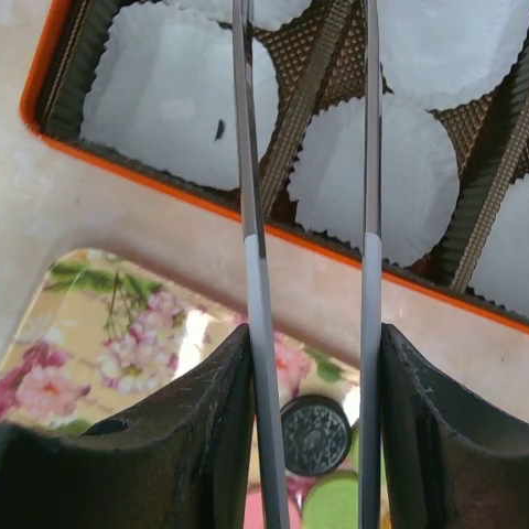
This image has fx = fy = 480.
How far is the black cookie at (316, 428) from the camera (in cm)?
27.9
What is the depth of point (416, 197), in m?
0.269
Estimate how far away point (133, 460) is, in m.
0.047
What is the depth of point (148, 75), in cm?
24.8
